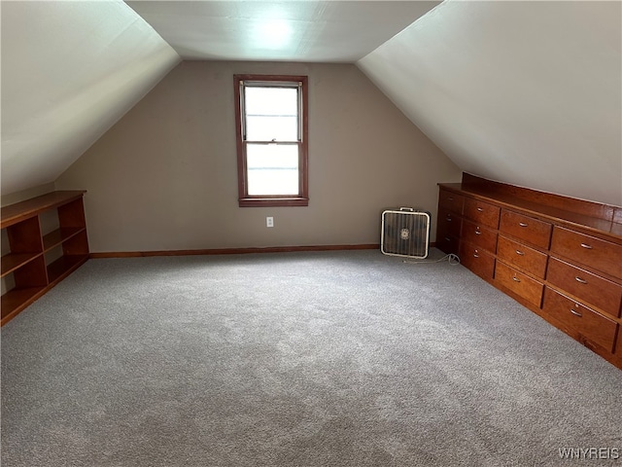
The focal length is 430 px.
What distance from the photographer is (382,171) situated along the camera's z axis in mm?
4648

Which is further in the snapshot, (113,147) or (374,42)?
(113,147)

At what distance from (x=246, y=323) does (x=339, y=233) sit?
203 cm

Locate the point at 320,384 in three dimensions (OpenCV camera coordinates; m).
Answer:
(0.05, 0.80, 2.26)

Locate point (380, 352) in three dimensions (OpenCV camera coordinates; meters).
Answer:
(0.42, 0.72, 2.58)

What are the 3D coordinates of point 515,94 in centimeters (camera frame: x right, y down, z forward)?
(121, -82, 252)

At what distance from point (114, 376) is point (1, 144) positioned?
150 cm

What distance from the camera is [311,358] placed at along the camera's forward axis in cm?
252

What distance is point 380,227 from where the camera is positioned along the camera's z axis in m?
4.78

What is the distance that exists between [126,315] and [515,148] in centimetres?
309

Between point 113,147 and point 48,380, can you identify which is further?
point 113,147

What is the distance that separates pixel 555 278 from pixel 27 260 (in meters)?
3.85

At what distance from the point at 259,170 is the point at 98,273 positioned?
1.87 metres

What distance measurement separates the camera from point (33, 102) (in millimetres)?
2379

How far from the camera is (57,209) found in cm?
423

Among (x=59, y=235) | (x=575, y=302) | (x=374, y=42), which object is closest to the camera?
(x=575, y=302)

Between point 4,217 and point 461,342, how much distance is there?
3193 mm

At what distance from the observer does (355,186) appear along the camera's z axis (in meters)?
4.65

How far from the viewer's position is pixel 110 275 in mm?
3953

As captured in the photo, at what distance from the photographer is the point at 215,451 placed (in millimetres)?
1802

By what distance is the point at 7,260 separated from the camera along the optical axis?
3.25m

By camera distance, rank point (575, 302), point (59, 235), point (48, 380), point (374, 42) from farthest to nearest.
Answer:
point (59, 235) → point (374, 42) → point (575, 302) → point (48, 380)

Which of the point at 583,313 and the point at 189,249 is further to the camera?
the point at 189,249
